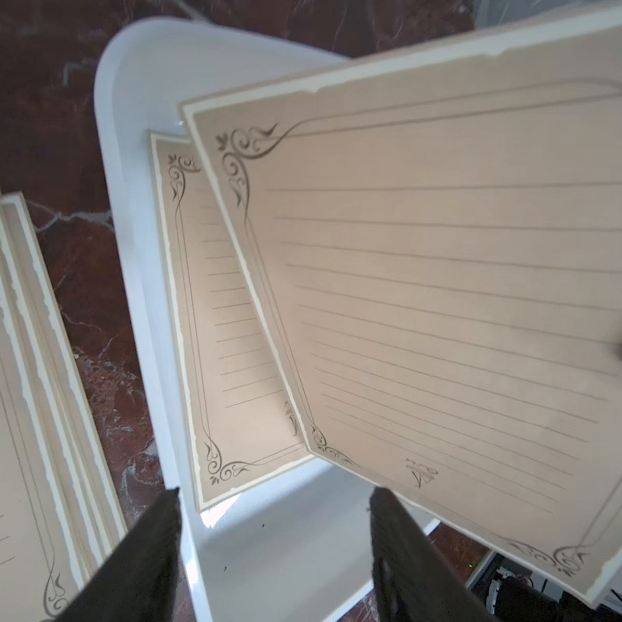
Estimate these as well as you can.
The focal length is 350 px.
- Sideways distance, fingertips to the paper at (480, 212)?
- Right: 6.3 cm.
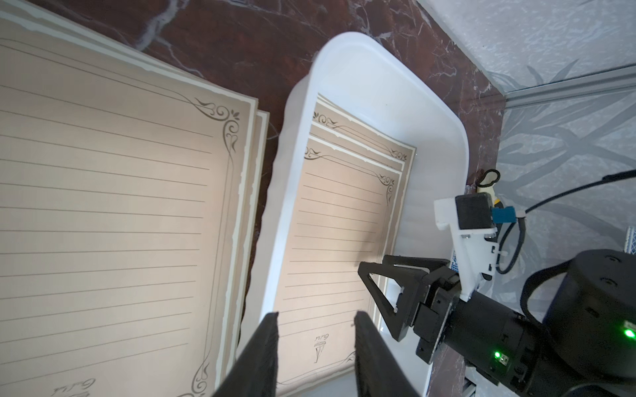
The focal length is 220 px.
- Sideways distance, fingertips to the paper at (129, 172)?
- Left: 12.4 cm.
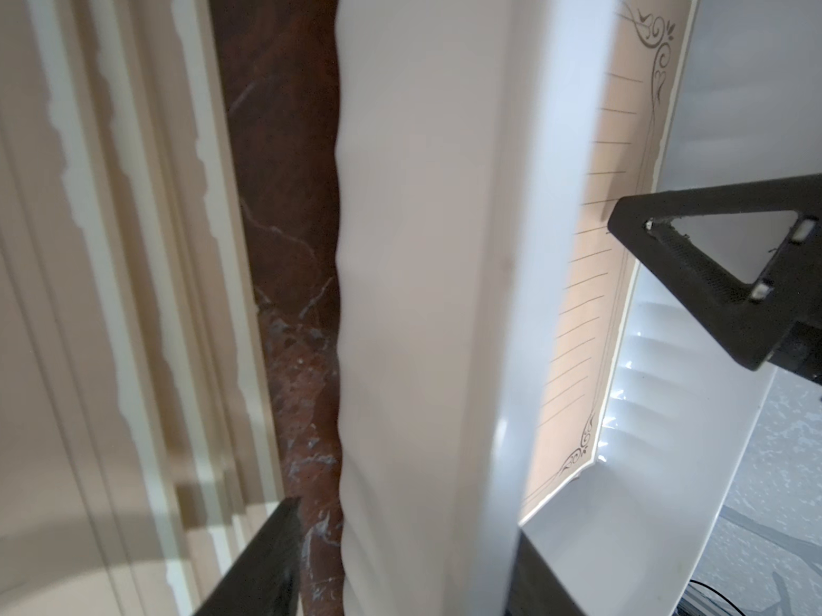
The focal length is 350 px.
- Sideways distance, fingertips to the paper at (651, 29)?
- Right: 11.2 cm.
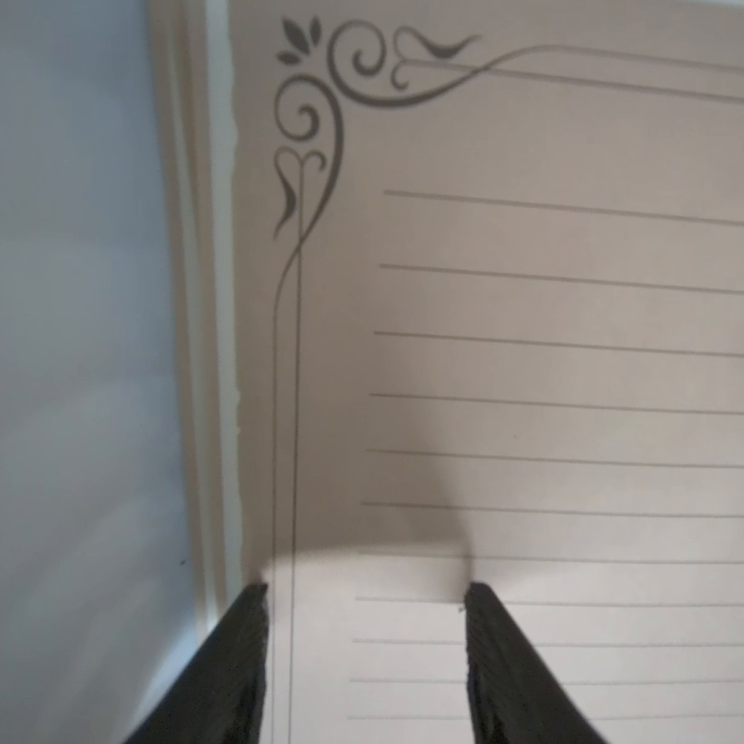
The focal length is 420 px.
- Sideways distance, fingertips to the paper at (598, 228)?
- Right: 4.3 cm.
